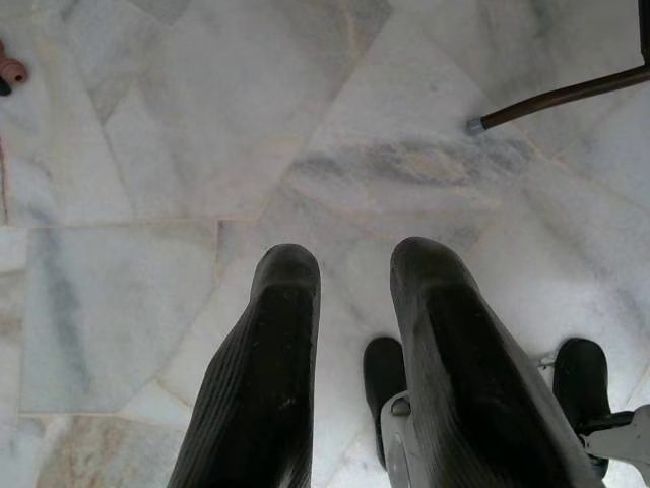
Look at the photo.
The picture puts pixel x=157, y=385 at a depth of 66.5 centimeters.
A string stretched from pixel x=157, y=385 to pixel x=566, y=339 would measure 64.8 centimeters.
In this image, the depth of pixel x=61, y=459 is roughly 66.5 centimeters.
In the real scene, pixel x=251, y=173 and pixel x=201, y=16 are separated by 31.5 centimeters, point to point.
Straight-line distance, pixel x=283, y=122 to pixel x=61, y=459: 66.2 centimeters.
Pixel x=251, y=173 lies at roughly 69.6 centimeters from the camera.
